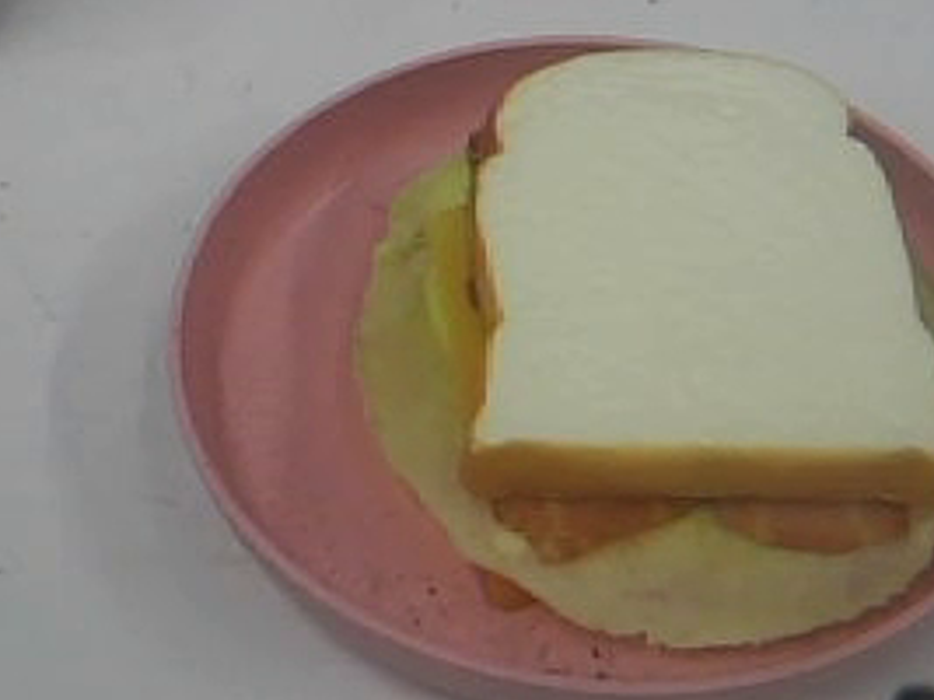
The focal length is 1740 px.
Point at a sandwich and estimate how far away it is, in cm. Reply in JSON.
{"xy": [669, 383], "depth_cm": 38.5}
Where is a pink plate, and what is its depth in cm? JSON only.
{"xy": [281, 442], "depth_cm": 43.8}
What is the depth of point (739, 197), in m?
0.421
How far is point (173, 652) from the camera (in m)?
0.406
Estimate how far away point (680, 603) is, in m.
0.389
